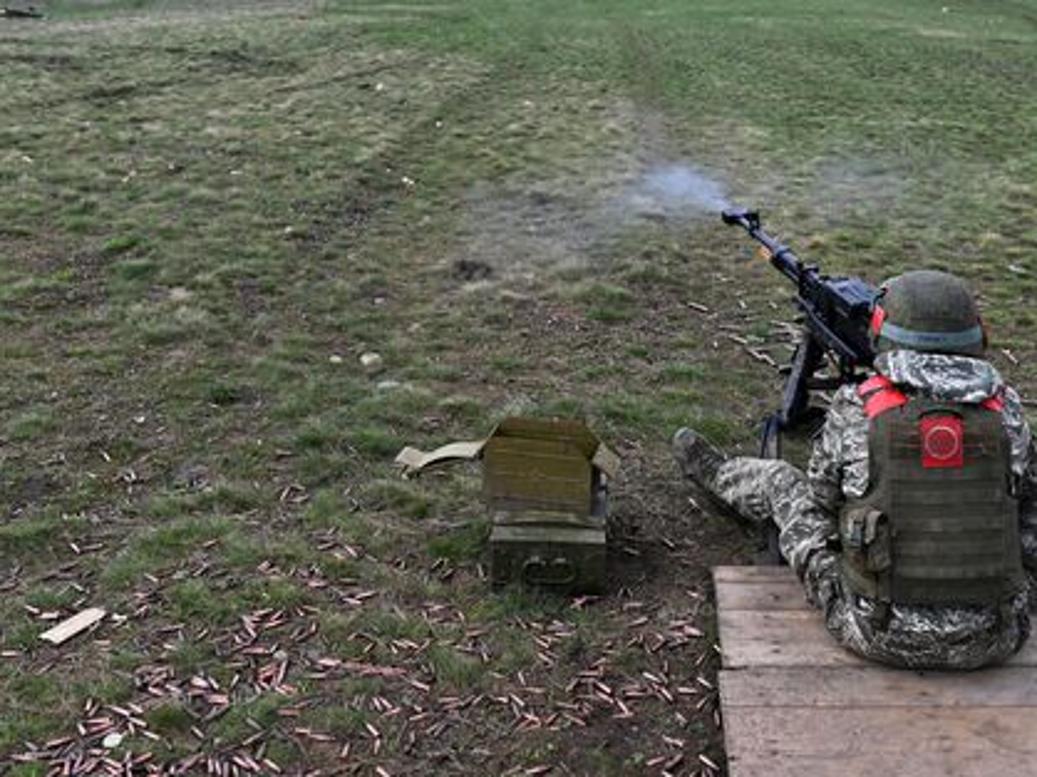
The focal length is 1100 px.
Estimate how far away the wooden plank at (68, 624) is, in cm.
554.9
